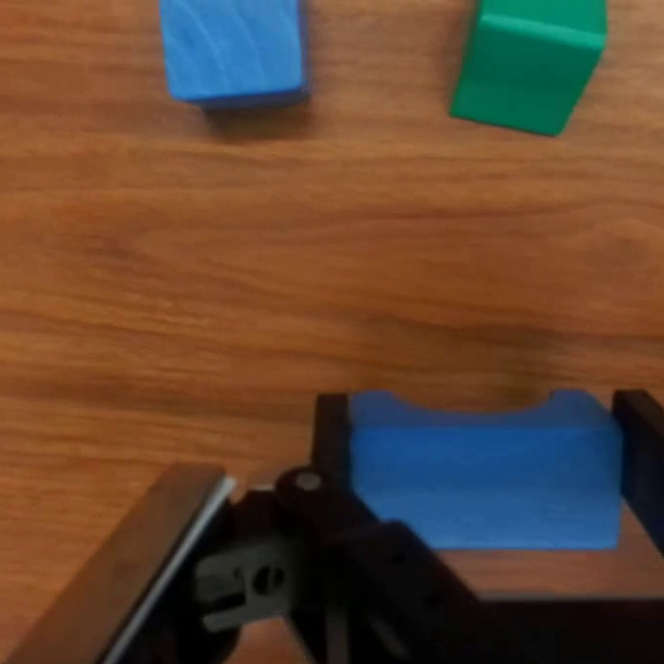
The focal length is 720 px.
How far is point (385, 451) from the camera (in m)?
0.158
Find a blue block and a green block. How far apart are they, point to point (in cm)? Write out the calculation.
Blue block: pixel (499, 482), depth ≈ 15.8 cm
Green block: pixel (538, 37), depth ≈ 16.0 cm
Gap across the image ≈ 9.9 cm
Depth gap = 16.0 - 15.8 = 0.2 cm
Distance = sqrt(gap across the image^2 + depth gap^2) = sqrt(9.9^2 + 0.2^2) = 9.9 cm
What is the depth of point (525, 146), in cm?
19.0
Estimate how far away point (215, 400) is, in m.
0.212
